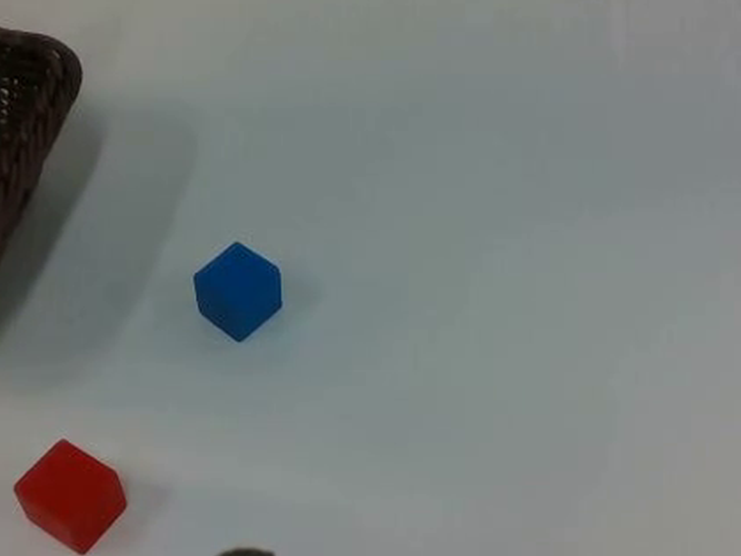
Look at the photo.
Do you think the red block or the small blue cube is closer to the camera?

red block

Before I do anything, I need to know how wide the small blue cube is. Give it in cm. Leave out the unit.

4.0

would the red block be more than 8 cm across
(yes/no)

no

